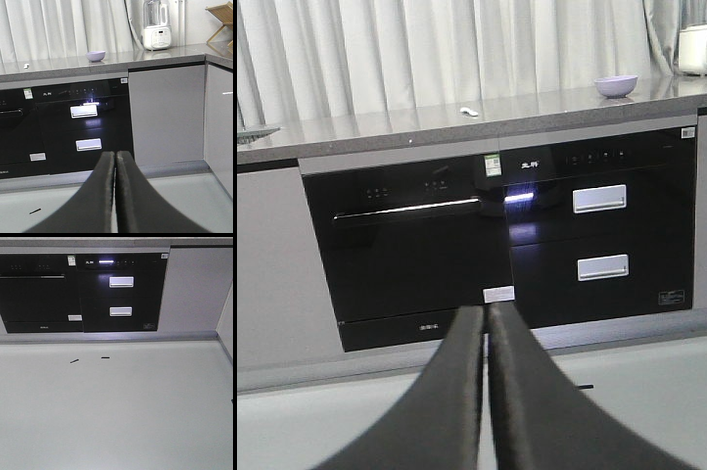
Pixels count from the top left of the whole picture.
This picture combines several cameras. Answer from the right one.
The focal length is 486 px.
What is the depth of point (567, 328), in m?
1.659
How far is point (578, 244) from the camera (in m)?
1.553
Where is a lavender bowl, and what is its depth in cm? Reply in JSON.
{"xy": [615, 86], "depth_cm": 149.4}
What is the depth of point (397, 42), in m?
1.922
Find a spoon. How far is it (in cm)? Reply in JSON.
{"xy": [469, 112], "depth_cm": 159.9}
